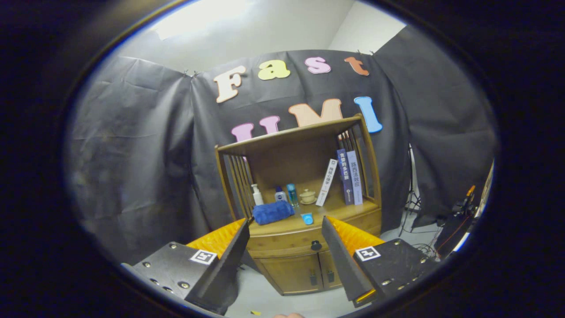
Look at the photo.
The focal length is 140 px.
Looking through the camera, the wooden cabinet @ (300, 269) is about 465 mm away.
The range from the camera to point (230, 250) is 82 mm.
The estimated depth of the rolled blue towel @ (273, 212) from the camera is 588 mm.
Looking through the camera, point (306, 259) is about 462 mm away.
